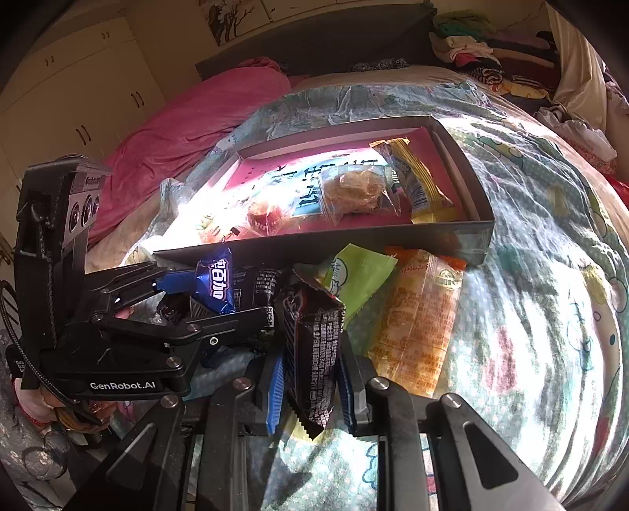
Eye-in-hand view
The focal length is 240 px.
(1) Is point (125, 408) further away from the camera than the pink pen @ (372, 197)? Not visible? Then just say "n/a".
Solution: n/a
